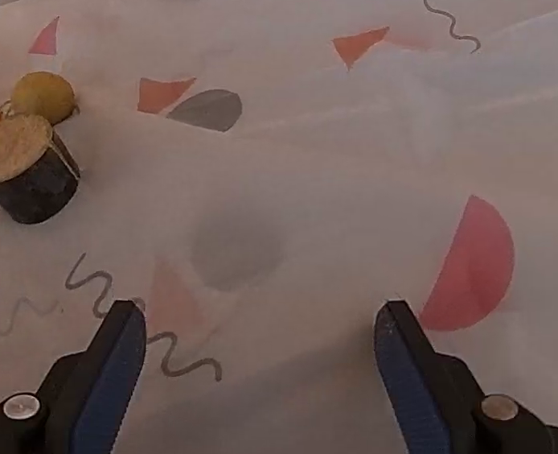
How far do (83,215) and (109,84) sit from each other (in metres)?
0.070

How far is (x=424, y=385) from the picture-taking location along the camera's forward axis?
85mm

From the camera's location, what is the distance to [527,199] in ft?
0.441

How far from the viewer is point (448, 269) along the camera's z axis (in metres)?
0.129

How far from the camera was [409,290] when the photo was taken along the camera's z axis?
0.423 feet

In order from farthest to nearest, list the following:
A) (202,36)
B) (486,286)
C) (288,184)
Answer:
(202,36) > (288,184) > (486,286)

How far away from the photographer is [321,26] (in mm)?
201

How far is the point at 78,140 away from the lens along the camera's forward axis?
18.8 centimetres

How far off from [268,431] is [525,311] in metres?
0.073

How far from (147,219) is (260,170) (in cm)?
4.1

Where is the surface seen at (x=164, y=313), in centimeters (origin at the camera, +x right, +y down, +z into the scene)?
(-3.3, 2.6, 14.1)

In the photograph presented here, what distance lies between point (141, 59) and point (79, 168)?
6.5 cm

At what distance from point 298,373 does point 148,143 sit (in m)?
0.103

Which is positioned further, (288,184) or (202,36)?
(202,36)

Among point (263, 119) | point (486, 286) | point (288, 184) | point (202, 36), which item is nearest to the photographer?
point (486, 286)

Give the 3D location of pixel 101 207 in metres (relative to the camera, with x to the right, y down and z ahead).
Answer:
(-0.063, -0.006, 0.167)

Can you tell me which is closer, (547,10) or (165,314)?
(165,314)

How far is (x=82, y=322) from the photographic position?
0.144 metres

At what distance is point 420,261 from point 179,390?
0.073 metres

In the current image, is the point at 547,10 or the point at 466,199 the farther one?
the point at 547,10

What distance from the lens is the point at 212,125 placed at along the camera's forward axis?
0.180 m

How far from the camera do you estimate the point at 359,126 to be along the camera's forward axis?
0.165 metres

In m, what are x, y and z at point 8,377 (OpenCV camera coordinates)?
(-0.085, 0.050, 0.135)
